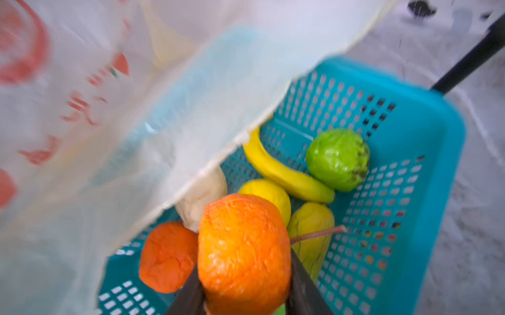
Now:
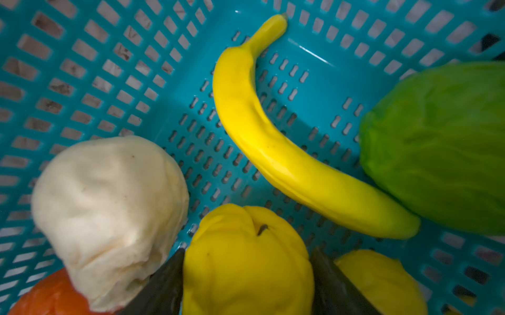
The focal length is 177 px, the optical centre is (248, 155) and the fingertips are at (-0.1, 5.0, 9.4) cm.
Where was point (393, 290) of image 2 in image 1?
[319, 213]
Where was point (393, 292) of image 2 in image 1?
[319, 213]
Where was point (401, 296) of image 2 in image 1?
[322, 215]
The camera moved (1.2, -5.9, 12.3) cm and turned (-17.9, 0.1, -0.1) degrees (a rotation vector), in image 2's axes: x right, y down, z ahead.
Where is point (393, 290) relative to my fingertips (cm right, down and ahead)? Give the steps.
Match in image 1: (319, 213)
Lens distortion: small
With the camera's turn undone = (319, 213) rotated by (17.9, -0.1, 0.1) degrees = (315, 156)
Shift in y = 156 - 290 = -134 px
Pixels from centre = 156 - 155 = 1 px
Depth = (focal length * move down - pixels from centre * move ahead) / shift = (177 * (-5.9) - 1 * 12.3) / (-134) = (-1044.3 - 12.3) / (-134) = -1056.6 / (-134) = 7.9 cm
Right of the camera ~ 6.4 cm
Down from the camera ~ 5.6 cm
From the fingertips = (right, down, depth) - fingertips = (6.4, 5.6, 7.9) - (-0.1, 5.0, 9.4) = (6.5, 0.6, -1.5) cm
Would closing now pinch that exact spot? no
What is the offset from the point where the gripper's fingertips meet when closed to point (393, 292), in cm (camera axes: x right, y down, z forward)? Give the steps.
Match in image 1: (319, 213)
Lens distortion: small
With the camera's turn undone = (319, 213) rotated by (17.9, -0.1, 0.1) degrees = (315, 156)
Shift in y = 156 - 292 = -136 px
Pixels from centre = 156 - 155 = 1 px
Depth = (focal length * move down - pixels from centre * move ahead) / shift = (177 * (-5.9) - 1 * 12.3) / (-136) = (-1044.3 - 12.3) / (-136) = -1056.6 / (-136) = 7.8 cm
Right of the camera ~ 6.5 cm
Down from the camera ~ 5.7 cm
From the fingertips = (right, down, depth) - fingertips = (6.5, 5.7, 7.8) - (-0.1, 5.0, 9.4) = (6.6, 0.7, -1.6) cm
Would closing now pinch that exact spot? no
